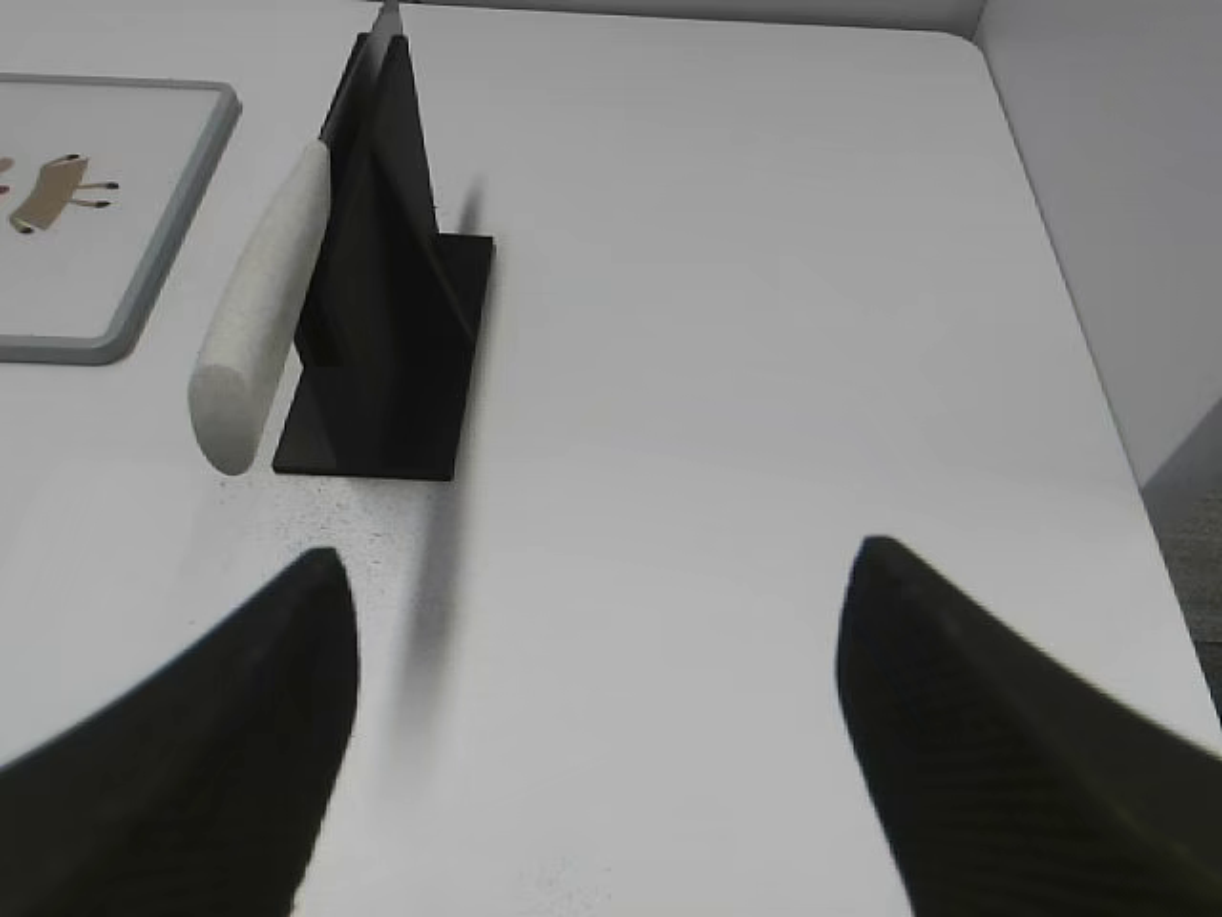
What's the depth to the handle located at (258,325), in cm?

26.9cm

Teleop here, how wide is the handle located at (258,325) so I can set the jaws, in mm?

21mm

